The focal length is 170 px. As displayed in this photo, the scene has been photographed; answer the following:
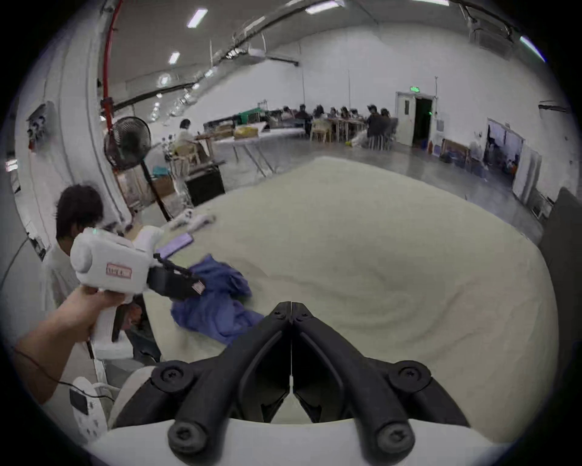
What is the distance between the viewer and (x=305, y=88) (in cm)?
639.2

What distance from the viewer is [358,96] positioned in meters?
5.203

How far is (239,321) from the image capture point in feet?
1.041

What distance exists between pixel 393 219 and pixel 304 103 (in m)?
8.998

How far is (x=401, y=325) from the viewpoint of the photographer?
0.286 meters

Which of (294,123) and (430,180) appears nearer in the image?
(430,180)

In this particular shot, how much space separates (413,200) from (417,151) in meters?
6.085

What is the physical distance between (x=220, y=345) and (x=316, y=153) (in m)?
4.010

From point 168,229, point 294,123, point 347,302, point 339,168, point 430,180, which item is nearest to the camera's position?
point 347,302

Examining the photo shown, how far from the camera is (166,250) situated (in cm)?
52.9

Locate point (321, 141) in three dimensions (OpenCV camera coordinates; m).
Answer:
(0.982, -2.945, 5.013)

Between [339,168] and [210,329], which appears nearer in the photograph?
[210,329]

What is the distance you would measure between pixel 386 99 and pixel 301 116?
3.458m

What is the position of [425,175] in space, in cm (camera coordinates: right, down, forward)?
(259.7, -111.9, 254.0)

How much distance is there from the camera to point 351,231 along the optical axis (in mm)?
553

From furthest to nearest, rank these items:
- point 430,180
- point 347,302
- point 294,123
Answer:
point 294,123
point 430,180
point 347,302

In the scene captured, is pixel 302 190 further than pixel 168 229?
Yes

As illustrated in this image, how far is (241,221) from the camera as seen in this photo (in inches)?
25.44

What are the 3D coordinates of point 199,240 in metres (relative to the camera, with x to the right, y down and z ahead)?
(-0.334, 0.027, 0.573)

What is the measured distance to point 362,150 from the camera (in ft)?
12.770

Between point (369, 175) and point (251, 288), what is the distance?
3.118 feet

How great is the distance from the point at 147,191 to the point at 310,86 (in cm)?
809.2

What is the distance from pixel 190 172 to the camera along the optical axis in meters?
1.675
